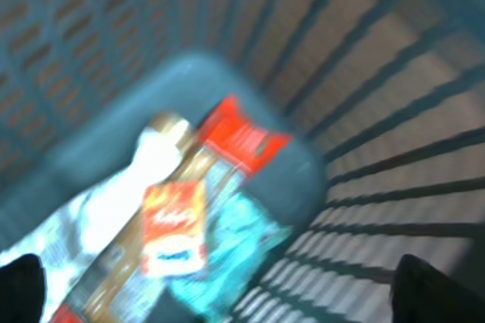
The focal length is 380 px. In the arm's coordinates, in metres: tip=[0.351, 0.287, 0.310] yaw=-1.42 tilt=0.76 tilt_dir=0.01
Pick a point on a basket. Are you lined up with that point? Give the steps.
Basket: pixel (26, 36)
Going straight down, the gripper lands at: (175, 263)
Gap right in the image ≈ -0.104 m
Gap up in the image ≈ 0.137 m
Image right, in the arm's axes = (cos(yaw), sin(yaw)) = (cos(-1.42), sin(-1.42)) = (0.150, -0.989)
Image up, in the arm's axes = (-sin(yaw), cos(yaw)) = (0.989, 0.150)
Move = gap right × image right + gap up × image up = -0.104 × (0.150, -0.989) + 0.137 × (0.989, 0.150) = (0.120, 0.123) m
Goal = tip + move = (0.351, 0.287) + (0.120, 0.123) = (0.471, 0.410) m
Distance to move = √(0.120² + 0.123²) = 0.172 m
Lined up (within 0.02 m)? 0.172 ≥ 0.02, so no
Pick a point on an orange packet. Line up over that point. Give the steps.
Orange packet: pixel (173, 253)
Going straight down, the gripper lands at: (175, 263)
Gap right in the image ≈ -0.002 m
Gap up in the image ≈ 0.008 m
Image right, in the arm's axes = (cos(yaw), sin(yaw)) = (cos(-1.42), sin(-1.42)) = (0.150, -0.989)
Image up, in the arm's axes = (-sin(yaw), cos(yaw)) = (0.989, 0.150)
Move = gap right × image right + gap up × image up = -0.002 × (0.150, -0.989) + 0.008 × (0.989, 0.150) = (0.008, 0.003) m
Goal = tip + move = (0.351, 0.287) + (0.008, 0.003) = (0.359, 0.290) m
Distance to move = √(0.008² + 0.003²) = 0.009 m
Lined up already (within 0.02 m)? 0.009 < 0.02, so yes
